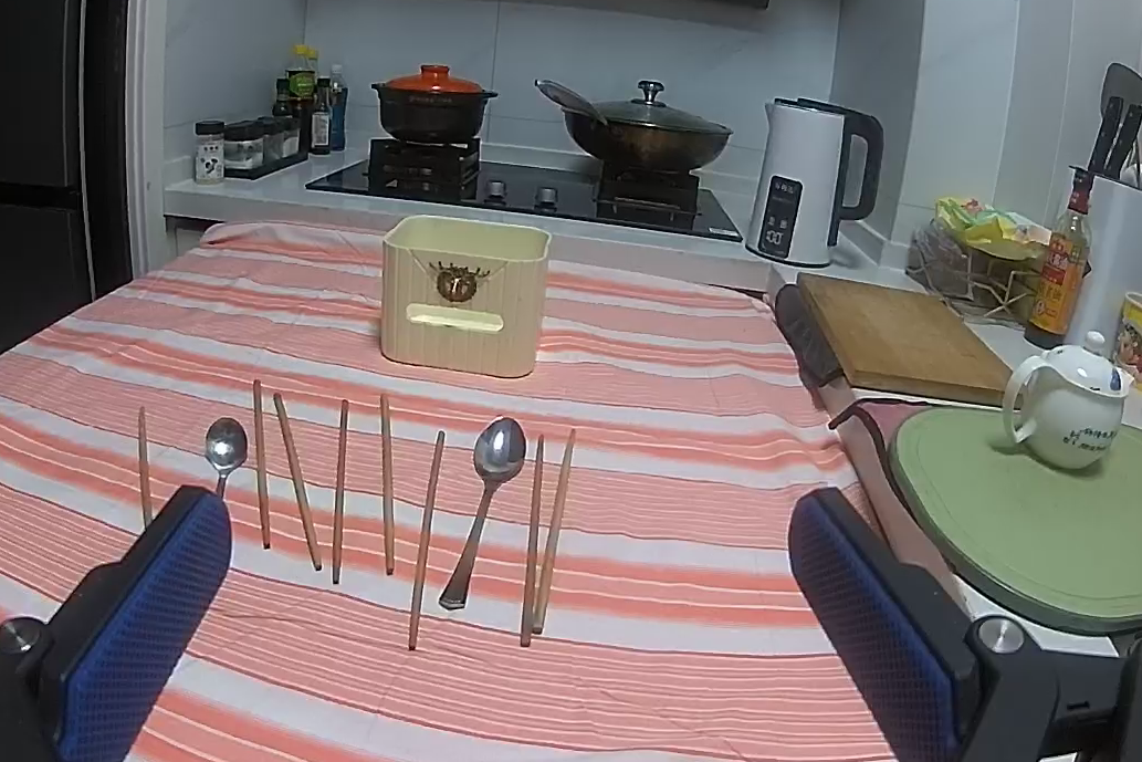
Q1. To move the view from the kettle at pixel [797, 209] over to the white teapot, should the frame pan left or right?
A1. Right

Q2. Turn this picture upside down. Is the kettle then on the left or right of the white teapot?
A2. Right

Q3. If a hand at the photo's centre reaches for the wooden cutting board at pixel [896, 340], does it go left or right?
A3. Right

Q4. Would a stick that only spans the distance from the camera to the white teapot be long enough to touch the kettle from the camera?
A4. No

